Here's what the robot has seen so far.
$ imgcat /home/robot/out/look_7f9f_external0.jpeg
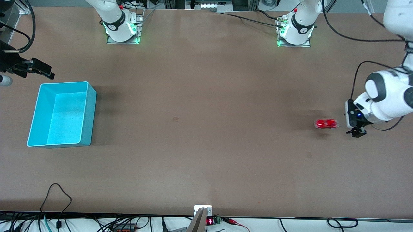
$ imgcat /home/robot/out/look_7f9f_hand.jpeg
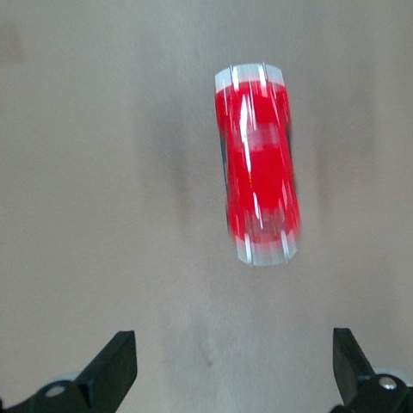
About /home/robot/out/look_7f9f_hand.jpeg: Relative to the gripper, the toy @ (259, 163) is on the right.
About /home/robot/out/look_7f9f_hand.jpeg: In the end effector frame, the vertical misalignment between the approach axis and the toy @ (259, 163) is 8.5cm up.
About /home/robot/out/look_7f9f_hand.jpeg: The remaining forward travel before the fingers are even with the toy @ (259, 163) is 1.8cm.
